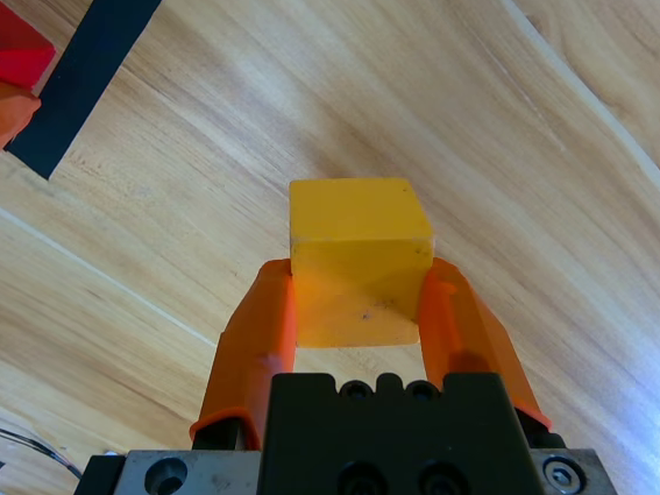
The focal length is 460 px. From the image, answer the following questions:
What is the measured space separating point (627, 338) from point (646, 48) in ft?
0.511

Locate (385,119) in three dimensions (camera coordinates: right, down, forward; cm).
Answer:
(2.4, -5.6, 19.8)

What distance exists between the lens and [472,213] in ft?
0.717

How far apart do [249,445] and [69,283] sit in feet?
0.626

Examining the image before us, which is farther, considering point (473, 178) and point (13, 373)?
point (13, 373)

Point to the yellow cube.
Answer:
[360, 245]

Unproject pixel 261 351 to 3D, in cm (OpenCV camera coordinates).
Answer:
(-1.5, 2.3, 10.3)

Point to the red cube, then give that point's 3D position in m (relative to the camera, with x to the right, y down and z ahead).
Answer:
[6,41], at (-0.113, -0.072, 0.160)

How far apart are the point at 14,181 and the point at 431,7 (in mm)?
200

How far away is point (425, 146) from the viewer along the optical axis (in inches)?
8.02

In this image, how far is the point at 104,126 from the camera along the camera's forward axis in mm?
200

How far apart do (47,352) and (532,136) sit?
0.280 meters

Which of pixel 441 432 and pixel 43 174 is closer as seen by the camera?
pixel 441 432

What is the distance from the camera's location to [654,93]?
0.192 metres

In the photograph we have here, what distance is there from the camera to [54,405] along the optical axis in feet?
0.915

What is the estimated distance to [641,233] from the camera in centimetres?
22.3

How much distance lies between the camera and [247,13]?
180 millimetres

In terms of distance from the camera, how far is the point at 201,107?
0.197 m

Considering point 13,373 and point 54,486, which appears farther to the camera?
point 54,486
